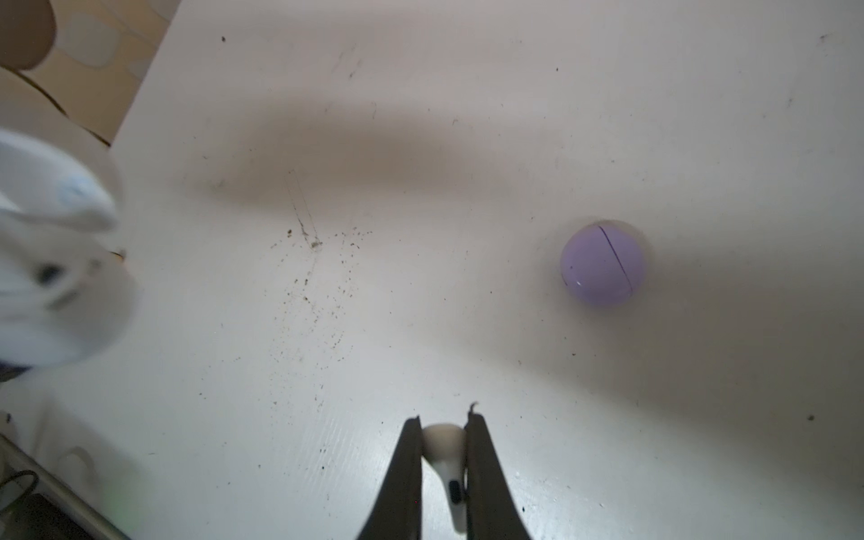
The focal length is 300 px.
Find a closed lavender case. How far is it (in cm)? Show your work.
Position in the image: (603, 264)
Edges: (596, 223), (610, 305)
Size in pixels = sqrt((610 - 596)**2 + (305 - 223)**2) = 83 px
Real size ~ 5.0 cm
Distance from the camera = focal length * real size / size in pixels = 300 * 5.0 / 83 = 18.1 cm
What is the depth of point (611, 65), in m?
0.243
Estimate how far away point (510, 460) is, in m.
0.198
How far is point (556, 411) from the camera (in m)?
0.198
